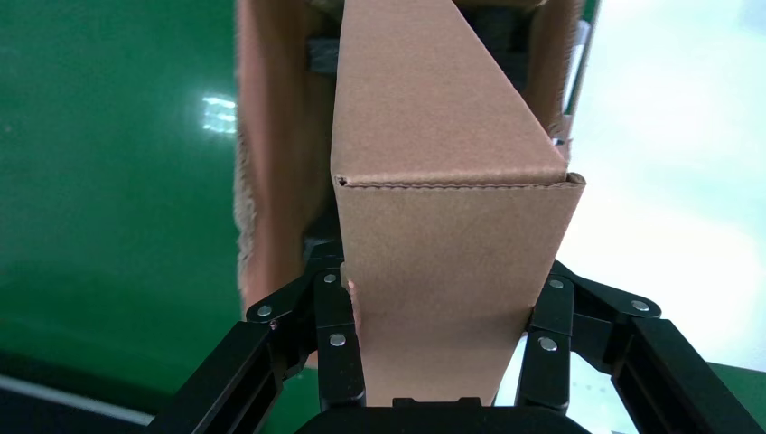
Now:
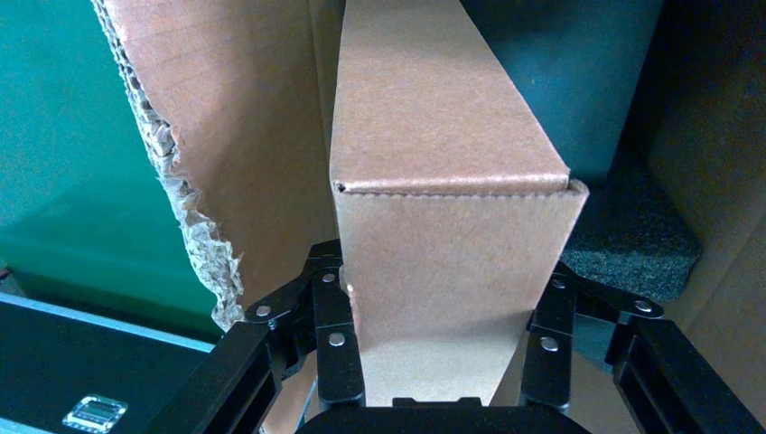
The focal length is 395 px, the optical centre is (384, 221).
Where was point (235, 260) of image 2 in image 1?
[252, 214]
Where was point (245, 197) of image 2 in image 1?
[259, 192]
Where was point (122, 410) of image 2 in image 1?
out of view
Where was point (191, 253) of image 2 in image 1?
[236, 207]
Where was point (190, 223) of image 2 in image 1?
[241, 192]
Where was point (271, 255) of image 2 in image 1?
[263, 225]
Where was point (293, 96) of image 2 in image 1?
[282, 159]
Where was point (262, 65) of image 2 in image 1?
[273, 143]
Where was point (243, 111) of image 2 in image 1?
[264, 158]
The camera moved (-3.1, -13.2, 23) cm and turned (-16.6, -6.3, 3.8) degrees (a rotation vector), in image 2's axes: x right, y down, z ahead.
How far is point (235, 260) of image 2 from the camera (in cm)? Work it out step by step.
Same point in image 1: (252, 214)
Lens distortion: small
With the camera's turn undone = (252, 214) rotated by (16.6, 6.3, -3.8) degrees = (290, 105)
Shift in y = 105 - 260 = -155 px
Pixels from centre = 105 - 221 = -116 px
Depth = (focal length * move down - pixels from centre * move ahead) / shift = (395 * (-13.2) - (-116) * 23) / (-155) = (-5214 - (-2668)) / (-155) = -2546 / (-155) = 16.4 cm
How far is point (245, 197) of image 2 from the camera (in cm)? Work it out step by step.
Same point in image 1: (259, 192)
Lens distortion: small
With the camera's turn undone = (259, 192) rotated by (16.6, 6.3, -3.8) degrees = (294, 81)
Shift in y = 81 - 197 = -116 px
Pixels from centre = 81 - 221 = -140 px
Depth = (focal length * move down - pixels from centre * move ahead) / shift = (395 * (-13.2) - (-140) * 23) / (-116) = (-5214 - (-3220)) / (-116) = -1994 / (-116) = 17.2 cm
